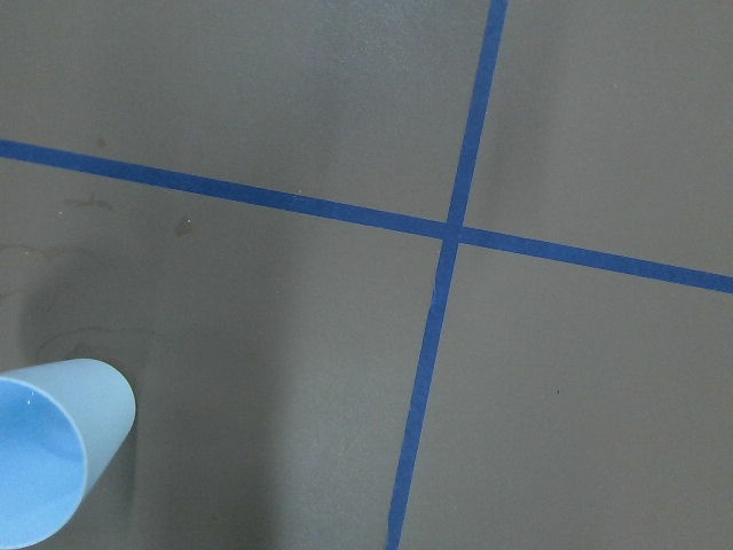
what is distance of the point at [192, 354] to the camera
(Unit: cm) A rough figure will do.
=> Approximately 31 cm.
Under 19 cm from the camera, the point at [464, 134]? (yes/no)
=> No
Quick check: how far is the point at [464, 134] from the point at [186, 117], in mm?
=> roughly 159 mm
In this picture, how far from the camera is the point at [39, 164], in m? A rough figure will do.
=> The depth is 0.30 m.
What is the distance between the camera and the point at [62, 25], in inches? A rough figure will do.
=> Estimated at 12 in.
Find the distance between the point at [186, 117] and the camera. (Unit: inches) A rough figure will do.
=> That's 12 in.
